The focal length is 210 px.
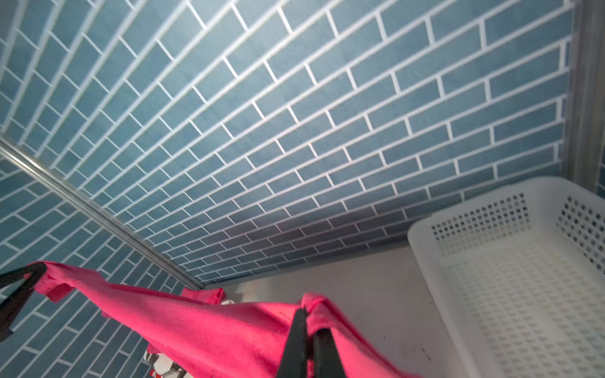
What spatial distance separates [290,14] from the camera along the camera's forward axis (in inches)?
13.15

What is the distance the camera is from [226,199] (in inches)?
23.88

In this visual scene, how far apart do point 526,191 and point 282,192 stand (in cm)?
49.1

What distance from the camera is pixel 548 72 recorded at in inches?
12.81

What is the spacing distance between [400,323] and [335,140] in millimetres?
378

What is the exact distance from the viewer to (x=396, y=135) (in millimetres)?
419

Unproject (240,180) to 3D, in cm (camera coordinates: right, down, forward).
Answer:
(-17.3, -4.0, 55.3)

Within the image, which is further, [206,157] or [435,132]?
[206,157]

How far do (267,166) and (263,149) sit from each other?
0.043 metres

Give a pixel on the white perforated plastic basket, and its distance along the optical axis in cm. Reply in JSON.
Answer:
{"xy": [458, 219], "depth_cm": 42.9}

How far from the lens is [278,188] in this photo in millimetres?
549

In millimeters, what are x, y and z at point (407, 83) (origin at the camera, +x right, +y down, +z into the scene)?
(172, -182, 365)

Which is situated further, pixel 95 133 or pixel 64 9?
pixel 95 133

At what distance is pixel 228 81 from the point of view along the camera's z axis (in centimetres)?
41.0

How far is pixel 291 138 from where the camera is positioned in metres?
0.460

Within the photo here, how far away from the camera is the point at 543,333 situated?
12.70 inches

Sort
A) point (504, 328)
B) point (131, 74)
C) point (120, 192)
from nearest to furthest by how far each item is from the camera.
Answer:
point (504, 328)
point (131, 74)
point (120, 192)

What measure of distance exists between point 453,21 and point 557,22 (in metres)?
0.132
